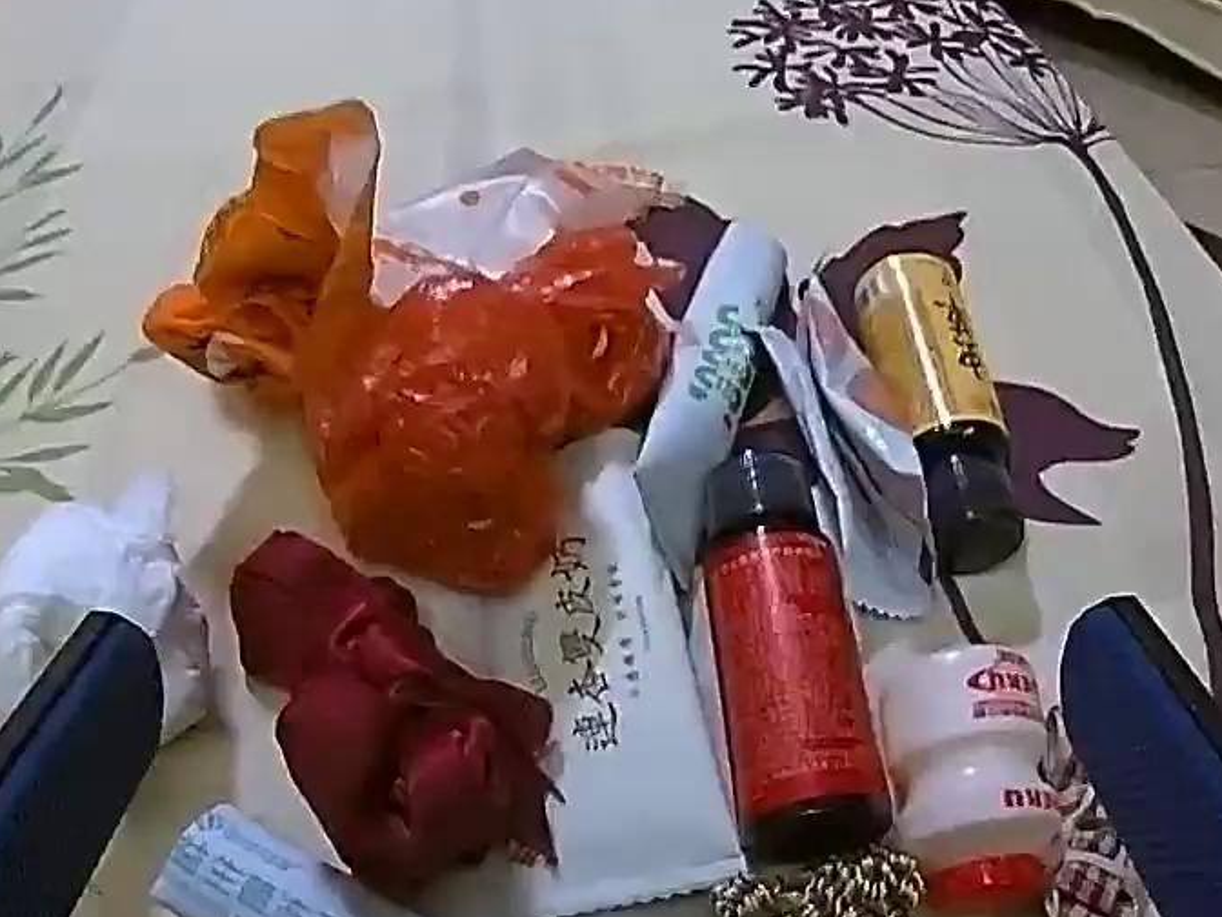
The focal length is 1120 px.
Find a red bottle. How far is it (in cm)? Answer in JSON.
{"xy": [810, 796], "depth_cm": 15.1}
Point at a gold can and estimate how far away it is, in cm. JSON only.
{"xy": [911, 302], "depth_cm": 22.5}
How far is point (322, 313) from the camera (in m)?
0.19
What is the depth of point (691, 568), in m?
0.20
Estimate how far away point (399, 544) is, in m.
0.19
